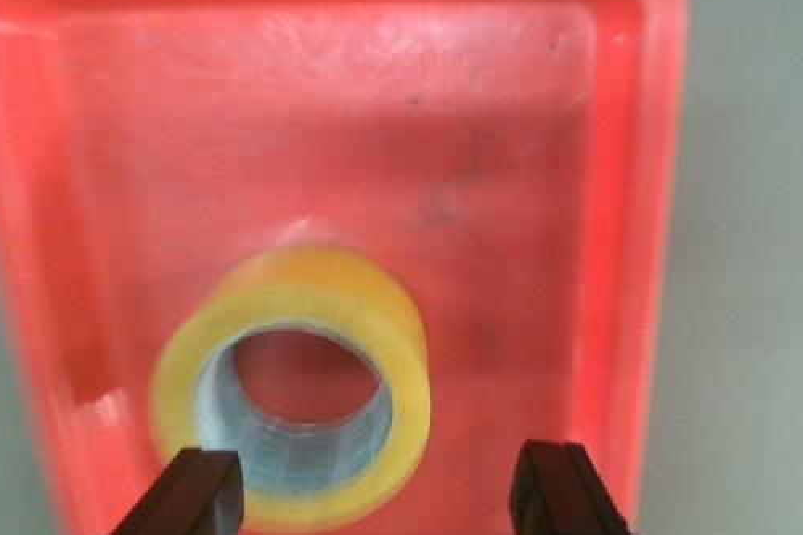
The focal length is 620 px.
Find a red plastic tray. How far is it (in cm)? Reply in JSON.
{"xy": [440, 98], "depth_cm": 25.6}
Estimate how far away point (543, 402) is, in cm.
30.3
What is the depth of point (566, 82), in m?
0.255
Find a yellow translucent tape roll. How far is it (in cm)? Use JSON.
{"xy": [315, 476], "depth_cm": 27.1}
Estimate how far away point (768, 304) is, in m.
0.292
